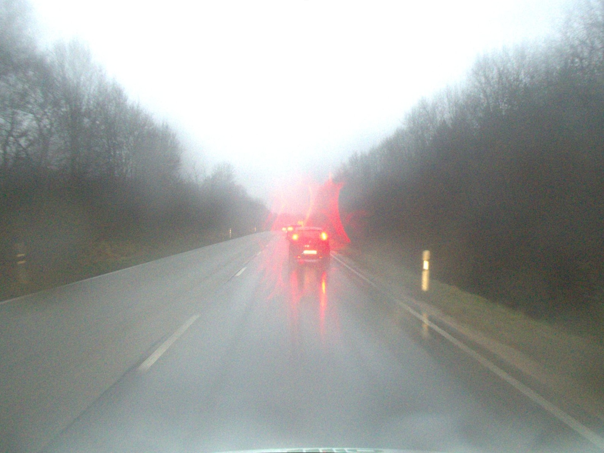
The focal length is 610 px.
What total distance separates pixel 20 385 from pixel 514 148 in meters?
20.8

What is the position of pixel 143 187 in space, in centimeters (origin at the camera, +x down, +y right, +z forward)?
(-285, -1200, 4612)

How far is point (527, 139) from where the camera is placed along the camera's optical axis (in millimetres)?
22870

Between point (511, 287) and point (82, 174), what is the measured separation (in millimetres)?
20727

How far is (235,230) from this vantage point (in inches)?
2540

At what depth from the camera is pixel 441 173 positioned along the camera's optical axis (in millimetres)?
30059

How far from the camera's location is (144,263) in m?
23.0

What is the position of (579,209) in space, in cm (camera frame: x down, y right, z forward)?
(-45, 776, 1702)

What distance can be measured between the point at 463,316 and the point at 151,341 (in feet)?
17.3

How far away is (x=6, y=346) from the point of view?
7.51 metres

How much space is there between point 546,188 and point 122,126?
94.9ft

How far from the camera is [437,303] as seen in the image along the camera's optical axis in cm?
1241

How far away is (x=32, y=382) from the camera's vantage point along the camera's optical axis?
233 inches

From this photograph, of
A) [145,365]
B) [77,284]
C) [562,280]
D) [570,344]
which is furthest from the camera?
[562,280]

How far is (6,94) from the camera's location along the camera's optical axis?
22.5 metres

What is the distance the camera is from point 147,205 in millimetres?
44900

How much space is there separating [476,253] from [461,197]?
10.1 ft

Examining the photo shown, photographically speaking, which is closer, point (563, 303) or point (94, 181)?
point (563, 303)

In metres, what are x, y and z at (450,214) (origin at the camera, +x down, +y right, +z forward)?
(-0.48, 6.43, 26.32)

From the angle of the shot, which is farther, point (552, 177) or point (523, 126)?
point (523, 126)

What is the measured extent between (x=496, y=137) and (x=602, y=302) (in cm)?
1000

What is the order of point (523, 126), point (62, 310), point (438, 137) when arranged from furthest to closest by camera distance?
point (438, 137), point (523, 126), point (62, 310)
